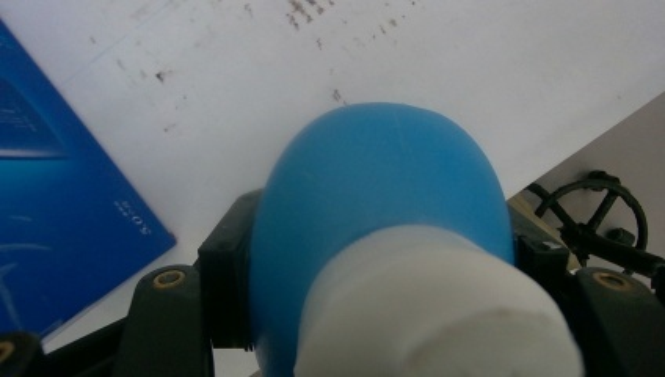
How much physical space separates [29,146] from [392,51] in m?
0.265

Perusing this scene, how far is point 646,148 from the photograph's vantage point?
3.087ft

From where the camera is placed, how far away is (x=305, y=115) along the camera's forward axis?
287mm

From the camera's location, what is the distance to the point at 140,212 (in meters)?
0.274

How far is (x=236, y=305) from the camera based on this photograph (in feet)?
0.248

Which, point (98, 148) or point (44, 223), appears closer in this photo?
point (44, 223)

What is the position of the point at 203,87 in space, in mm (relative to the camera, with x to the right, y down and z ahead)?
(-107, -84, 279)

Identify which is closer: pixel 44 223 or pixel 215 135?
pixel 44 223

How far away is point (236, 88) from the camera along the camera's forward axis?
28.1 centimetres

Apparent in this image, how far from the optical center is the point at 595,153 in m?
0.941

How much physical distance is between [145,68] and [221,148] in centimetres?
8.8

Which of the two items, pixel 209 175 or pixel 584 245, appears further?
pixel 584 245

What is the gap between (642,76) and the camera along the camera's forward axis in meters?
0.296

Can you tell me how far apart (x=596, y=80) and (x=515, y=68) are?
0.247 feet

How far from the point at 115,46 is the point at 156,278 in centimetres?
27.8

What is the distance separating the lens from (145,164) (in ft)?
0.937

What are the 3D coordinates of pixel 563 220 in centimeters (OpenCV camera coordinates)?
(59.3, 8.1, 86.9)
